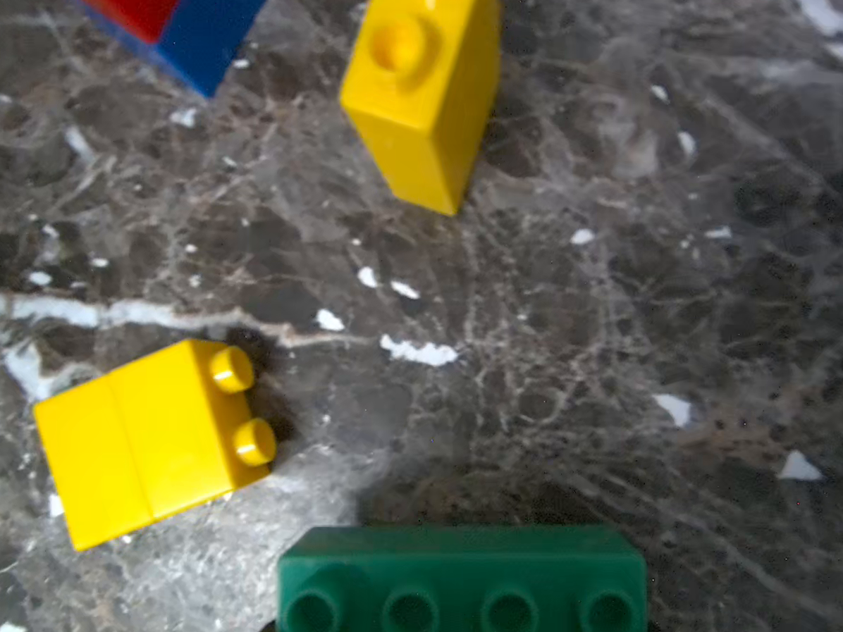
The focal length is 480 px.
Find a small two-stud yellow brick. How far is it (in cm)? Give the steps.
Position in the image: (155, 441)
Edge pixels: (53, 476), (246, 401)
Size in the image = sqrt((246 - 53)**2 + (476 - 401)**2) = 207 px
Actual size ~ 4.3 cm
Distance = focal length * actual size / size in the image = 480 * 4.3 / 207 = 10.0 cm
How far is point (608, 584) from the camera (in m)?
0.08
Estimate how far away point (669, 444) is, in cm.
10.5
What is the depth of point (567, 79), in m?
0.11
